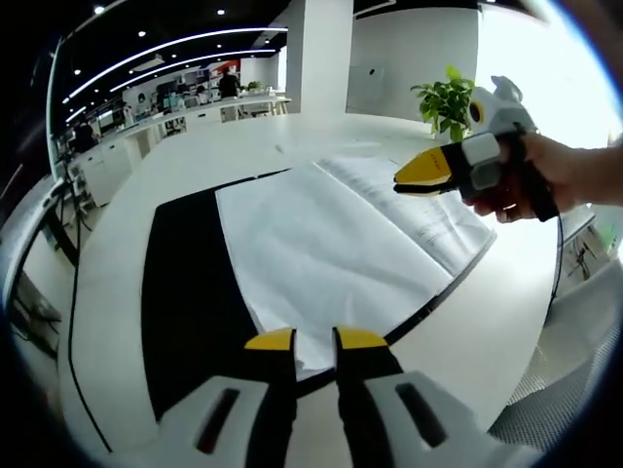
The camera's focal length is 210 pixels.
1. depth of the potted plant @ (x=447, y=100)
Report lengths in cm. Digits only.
55.4
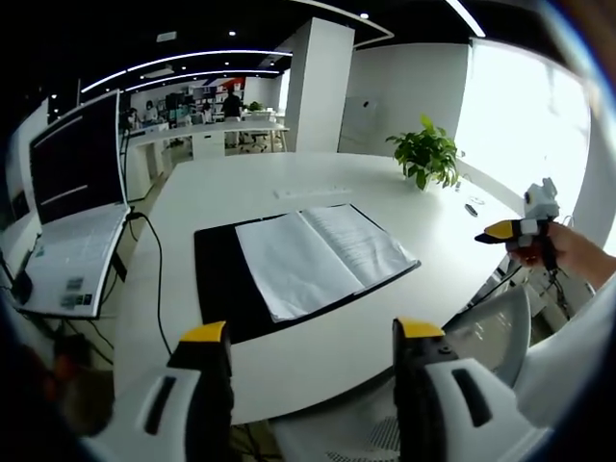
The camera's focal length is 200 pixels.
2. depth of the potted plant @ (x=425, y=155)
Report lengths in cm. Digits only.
79.8
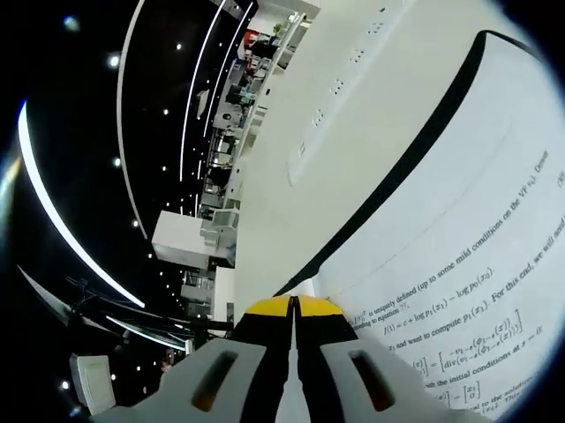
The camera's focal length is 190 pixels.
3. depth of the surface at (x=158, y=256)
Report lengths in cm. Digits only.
403.4
